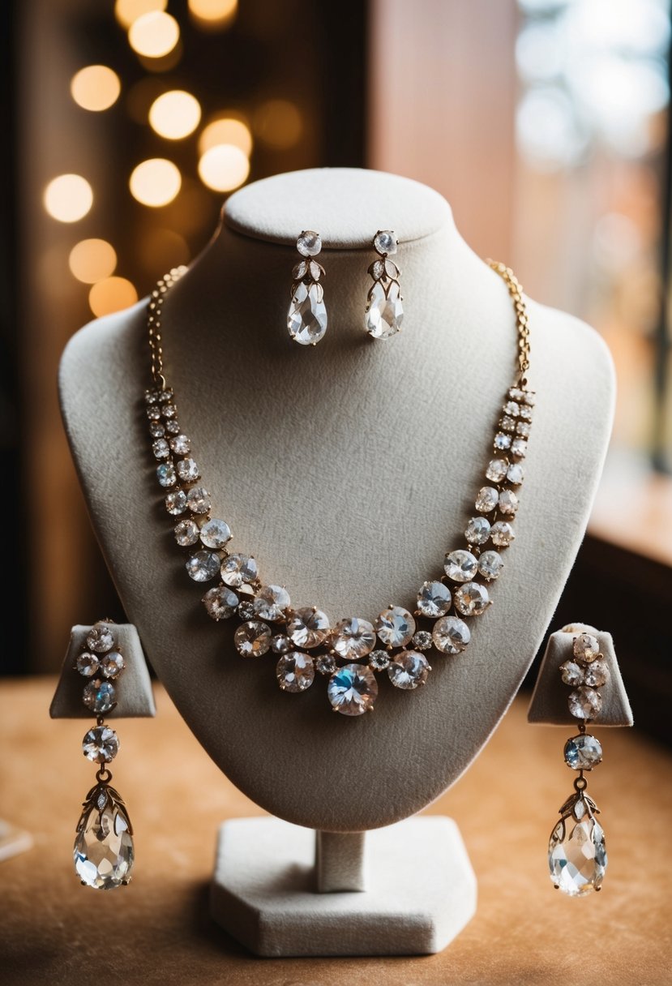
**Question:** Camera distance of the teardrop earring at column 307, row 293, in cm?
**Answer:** ~60.5 cm

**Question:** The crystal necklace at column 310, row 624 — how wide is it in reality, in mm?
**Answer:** ~171 mm

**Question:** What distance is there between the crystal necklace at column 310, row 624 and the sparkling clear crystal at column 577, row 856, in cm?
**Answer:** ~12.9 cm

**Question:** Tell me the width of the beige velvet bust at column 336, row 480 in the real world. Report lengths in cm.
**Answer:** ~19.0 cm

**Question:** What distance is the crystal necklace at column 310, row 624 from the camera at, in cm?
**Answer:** ~58.9 cm

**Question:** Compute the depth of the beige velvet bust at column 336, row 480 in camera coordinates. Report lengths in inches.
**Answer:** ~24.1 in

